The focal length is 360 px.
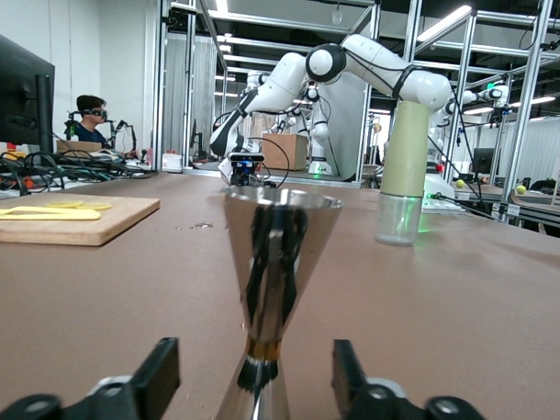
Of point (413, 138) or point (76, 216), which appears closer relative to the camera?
point (76, 216)

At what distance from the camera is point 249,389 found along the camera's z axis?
0.15 meters

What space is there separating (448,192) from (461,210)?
66 mm

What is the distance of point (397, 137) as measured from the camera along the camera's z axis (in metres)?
0.59

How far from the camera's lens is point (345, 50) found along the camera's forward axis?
1060 millimetres

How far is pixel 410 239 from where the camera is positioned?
1.982 feet

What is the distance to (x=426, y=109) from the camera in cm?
59.0

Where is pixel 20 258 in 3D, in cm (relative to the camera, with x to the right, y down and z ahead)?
(-28.2, 5.3, 38.1)

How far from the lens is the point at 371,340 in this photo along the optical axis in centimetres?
26.9

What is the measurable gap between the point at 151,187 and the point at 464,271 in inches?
38.69

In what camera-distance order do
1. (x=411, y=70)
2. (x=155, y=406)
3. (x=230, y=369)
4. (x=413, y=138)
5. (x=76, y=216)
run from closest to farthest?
(x=155, y=406), (x=230, y=369), (x=76, y=216), (x=413, y=138), (x=411, y=70)

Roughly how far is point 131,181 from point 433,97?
3.352 ft

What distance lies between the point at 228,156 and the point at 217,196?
16.1 cm

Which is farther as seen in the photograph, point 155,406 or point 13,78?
point 13,78

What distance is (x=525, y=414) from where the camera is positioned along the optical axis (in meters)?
0.20

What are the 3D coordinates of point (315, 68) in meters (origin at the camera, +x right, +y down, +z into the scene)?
(0.108, -0.431, 1.092)

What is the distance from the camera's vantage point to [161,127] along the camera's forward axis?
1.76m
